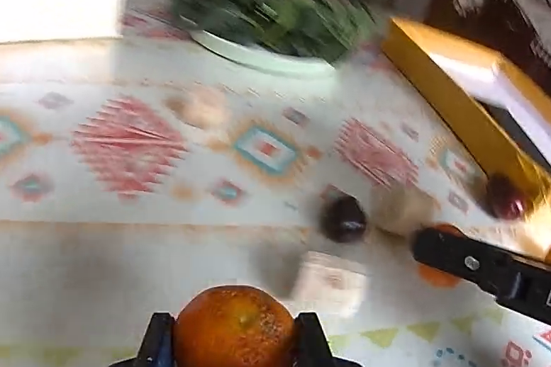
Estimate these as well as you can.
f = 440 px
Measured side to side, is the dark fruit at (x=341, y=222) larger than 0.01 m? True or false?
true
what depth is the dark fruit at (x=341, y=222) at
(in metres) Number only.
0.234
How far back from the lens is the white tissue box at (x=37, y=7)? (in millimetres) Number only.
316
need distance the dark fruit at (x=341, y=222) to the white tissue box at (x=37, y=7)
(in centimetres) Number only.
30.1
